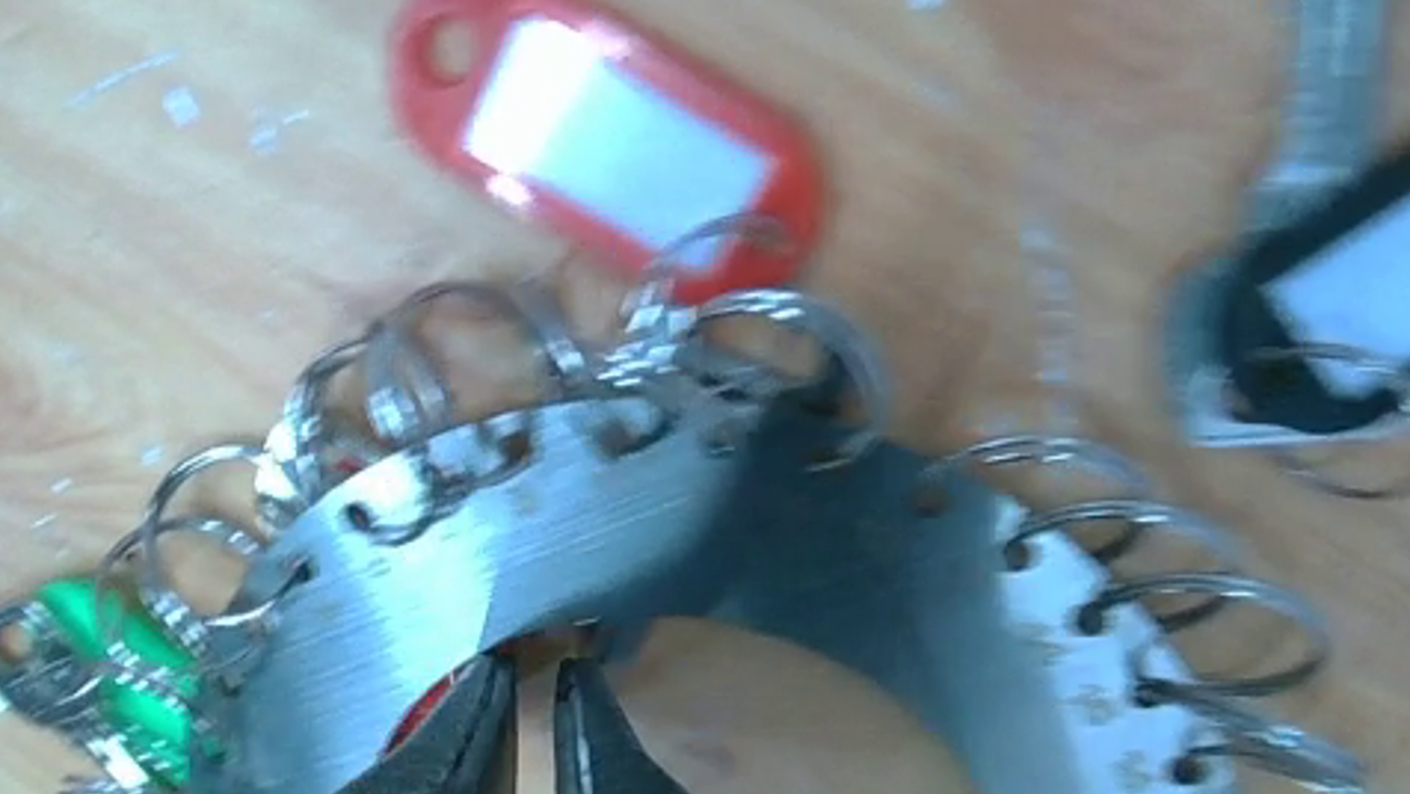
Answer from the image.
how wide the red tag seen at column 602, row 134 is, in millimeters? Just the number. 22
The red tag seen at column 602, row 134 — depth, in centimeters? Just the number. 12.1
